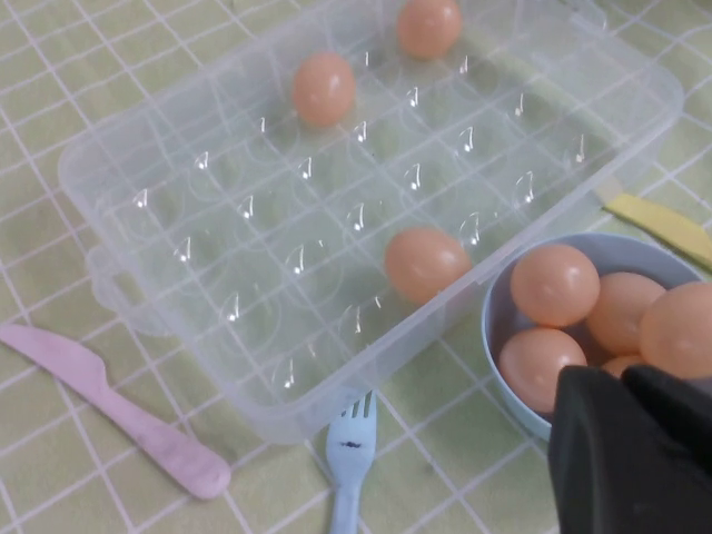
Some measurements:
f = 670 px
What's the depth to the spot at pixel <575, 258>? (in metres) Leave out the unit.

0.34

Need to know if the box at pixel <200, 221> is further from the camera than the spot at pixel <118, 506>. Yes or no?

Yes

Not the pixel distance, the real one: how far is the spot at pixel <575, 258> from the box at pixel <200, 221>? (in metres) Leave out the unit.

0.24

